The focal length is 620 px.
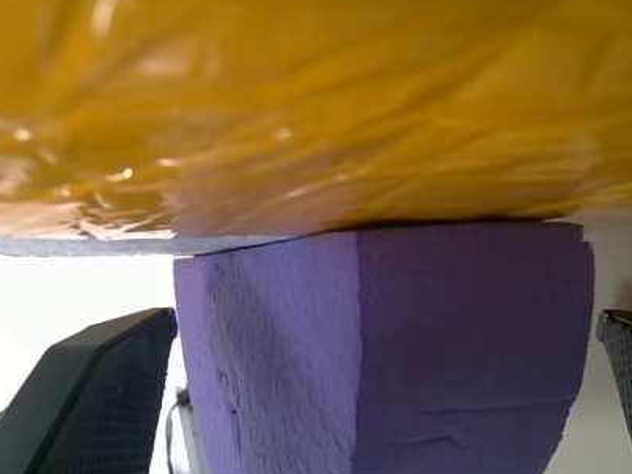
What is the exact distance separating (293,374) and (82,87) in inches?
2.07

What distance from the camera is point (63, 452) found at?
0.203 ft

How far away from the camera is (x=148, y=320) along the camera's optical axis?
0.291ft

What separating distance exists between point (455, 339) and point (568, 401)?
0.074 feet

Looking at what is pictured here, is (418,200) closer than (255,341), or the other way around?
(418,200)

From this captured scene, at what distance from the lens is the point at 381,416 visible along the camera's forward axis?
0.07m

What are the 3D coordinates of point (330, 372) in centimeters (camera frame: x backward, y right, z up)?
(-7.1, 0.2, -1.6)

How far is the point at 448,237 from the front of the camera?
0.219ft

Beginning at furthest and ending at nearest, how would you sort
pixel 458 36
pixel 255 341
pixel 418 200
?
pixel 255 341, pixel 418 200, pixel 458 36

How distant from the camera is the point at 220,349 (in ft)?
0.37

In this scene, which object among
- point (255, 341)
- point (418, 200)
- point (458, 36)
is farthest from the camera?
point (255, 341)

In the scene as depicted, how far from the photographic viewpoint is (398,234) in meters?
0.07

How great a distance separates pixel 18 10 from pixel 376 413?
0.05m

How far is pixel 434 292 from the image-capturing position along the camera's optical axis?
66 millimetres

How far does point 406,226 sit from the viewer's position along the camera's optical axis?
0.07 meters

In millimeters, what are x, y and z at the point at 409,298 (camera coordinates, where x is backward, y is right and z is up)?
(-65, 10, -7)

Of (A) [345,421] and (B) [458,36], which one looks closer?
(B) [458,36]

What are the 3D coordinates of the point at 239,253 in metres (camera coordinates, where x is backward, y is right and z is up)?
(-0.097, -0.012, -0.003)

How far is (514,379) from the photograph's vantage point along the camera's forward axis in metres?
0.07

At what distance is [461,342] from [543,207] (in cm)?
1.7

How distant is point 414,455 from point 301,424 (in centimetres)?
1.7

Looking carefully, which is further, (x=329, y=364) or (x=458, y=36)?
(x=329, y=364)
